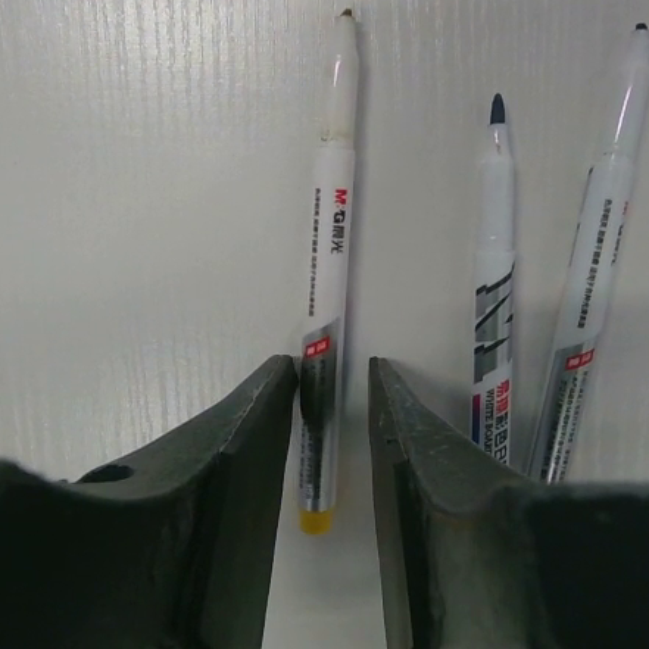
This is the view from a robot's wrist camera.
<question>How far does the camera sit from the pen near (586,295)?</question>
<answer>14.0cm</answer>
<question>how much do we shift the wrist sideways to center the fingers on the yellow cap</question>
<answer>1.0cm left</answer>
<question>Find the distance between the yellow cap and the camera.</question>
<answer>15.4cm</answer>
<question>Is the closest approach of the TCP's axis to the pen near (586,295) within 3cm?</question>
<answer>no</answer>
